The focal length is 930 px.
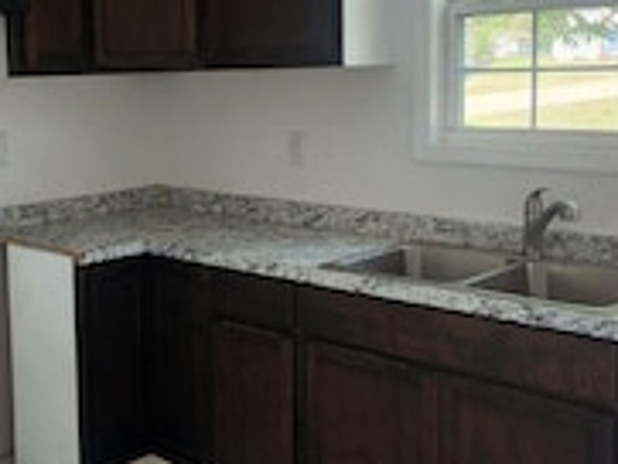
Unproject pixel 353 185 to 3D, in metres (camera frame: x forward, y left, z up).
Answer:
(3.32, -0.14, 0.17)

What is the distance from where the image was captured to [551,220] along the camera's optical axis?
2848 mm

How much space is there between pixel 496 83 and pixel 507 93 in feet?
0.15

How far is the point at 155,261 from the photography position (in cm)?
316

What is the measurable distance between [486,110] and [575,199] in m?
0.42

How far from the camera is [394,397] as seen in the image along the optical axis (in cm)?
262

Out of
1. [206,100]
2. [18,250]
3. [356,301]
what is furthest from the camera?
[206,100]

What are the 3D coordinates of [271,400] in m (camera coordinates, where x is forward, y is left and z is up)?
(2.92, 0.13, -0.51)

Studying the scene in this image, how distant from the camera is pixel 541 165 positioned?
2.88m

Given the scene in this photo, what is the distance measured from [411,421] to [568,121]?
3.37ft

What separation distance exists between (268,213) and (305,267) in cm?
83

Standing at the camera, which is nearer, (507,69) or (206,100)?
(507,69)

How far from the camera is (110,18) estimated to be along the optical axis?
10.4ft

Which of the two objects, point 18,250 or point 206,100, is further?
point 206,100

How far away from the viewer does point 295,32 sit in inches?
118

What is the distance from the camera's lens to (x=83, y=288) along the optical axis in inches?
118

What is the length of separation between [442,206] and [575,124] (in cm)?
47

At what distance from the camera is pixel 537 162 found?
9.48ft

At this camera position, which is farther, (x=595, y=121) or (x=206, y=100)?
(x=206, y=100)

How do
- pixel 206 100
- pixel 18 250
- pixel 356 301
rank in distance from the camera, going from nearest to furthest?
pixel 356 301, pixel 18 250, pixel 206 100

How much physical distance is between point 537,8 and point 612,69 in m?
0.29

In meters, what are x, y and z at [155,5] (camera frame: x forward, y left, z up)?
(3.20, 0.55, 0.80)

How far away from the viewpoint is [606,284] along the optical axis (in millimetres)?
2740
